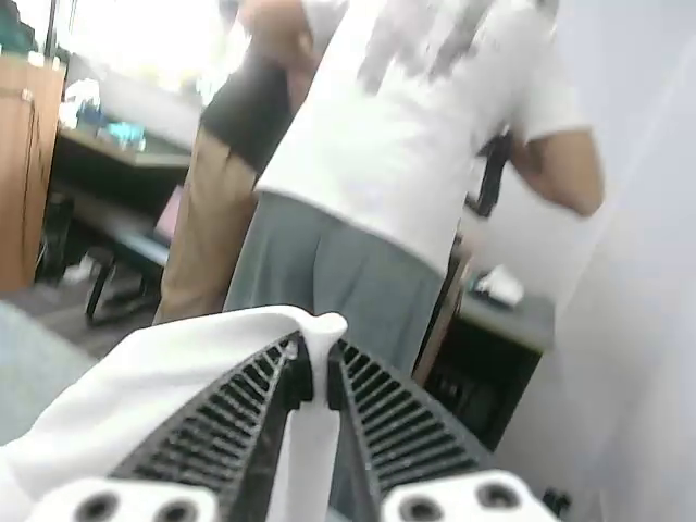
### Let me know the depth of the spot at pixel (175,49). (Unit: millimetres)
2453 mm from the camera.

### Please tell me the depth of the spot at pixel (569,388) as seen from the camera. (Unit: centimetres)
It's roughly 174.6 cm from the lens.

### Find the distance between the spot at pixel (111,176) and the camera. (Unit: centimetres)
203.5 cm from the camera.

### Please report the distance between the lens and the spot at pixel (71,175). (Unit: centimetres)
It's 203.7 cm away.

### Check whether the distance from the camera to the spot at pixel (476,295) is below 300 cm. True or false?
true

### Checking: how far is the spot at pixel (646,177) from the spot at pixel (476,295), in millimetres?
Close to 689 mm.

